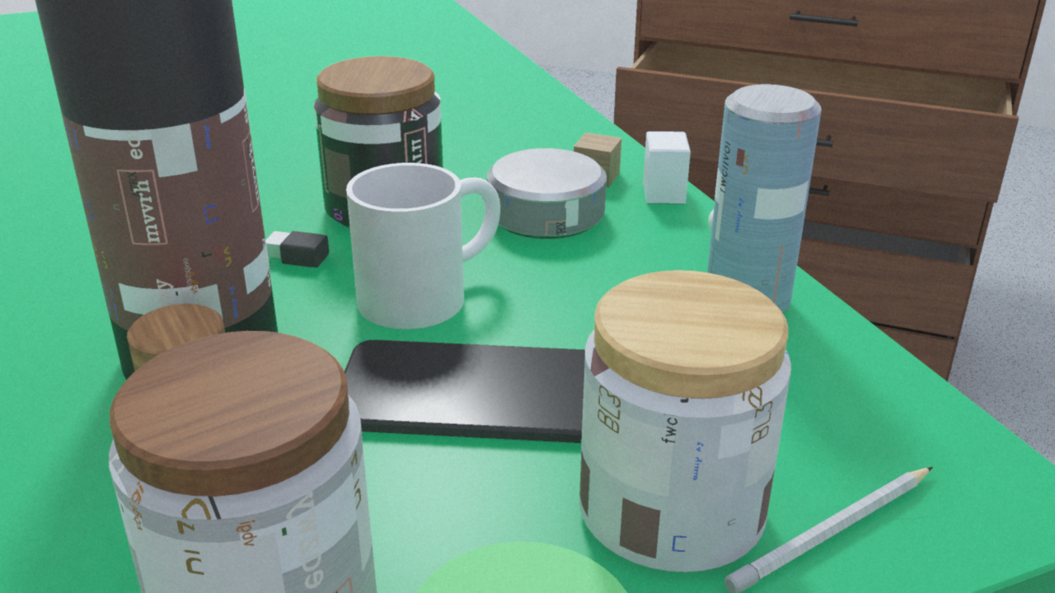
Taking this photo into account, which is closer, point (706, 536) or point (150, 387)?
point (150, 387)

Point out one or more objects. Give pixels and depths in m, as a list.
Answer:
- mug (413, 241): 0.601 m

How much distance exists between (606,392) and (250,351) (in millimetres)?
142

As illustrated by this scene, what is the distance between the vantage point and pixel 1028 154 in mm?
3247

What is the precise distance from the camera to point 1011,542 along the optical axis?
480mm

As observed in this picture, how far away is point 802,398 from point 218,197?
325mm

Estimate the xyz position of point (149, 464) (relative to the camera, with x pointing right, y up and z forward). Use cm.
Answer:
(-12.3, -5.5, 34.3)

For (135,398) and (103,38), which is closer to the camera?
(135,398)

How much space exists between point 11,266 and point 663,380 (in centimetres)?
48.7

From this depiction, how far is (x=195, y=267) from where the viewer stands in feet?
1.746

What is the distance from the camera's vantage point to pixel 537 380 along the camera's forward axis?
1.875 ft

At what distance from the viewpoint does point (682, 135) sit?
2.555 ft

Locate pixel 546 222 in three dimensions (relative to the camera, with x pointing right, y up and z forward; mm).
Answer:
(13, 50, 719)

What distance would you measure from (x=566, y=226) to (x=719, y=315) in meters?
0.294

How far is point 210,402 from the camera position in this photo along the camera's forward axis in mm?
367

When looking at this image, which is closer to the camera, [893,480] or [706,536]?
[706,536]

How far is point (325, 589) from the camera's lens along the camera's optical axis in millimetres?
382

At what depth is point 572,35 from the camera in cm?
385.8
